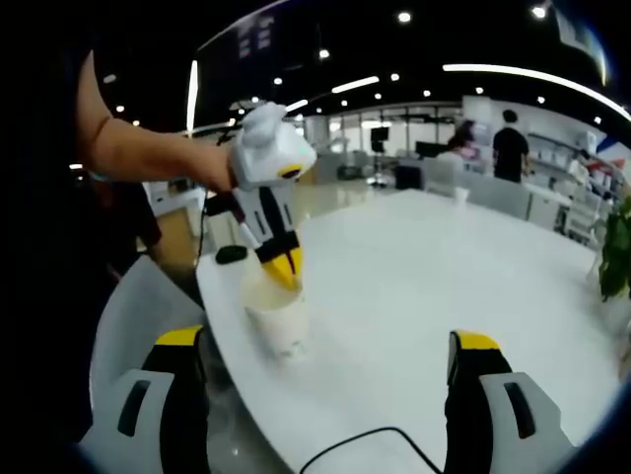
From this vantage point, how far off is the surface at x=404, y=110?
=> about 505.4cm
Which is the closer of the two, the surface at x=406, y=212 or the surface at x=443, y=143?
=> the surface at x=406, y=212
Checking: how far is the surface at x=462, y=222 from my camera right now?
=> about 69.2cm
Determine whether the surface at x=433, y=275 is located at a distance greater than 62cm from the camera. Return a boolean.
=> false
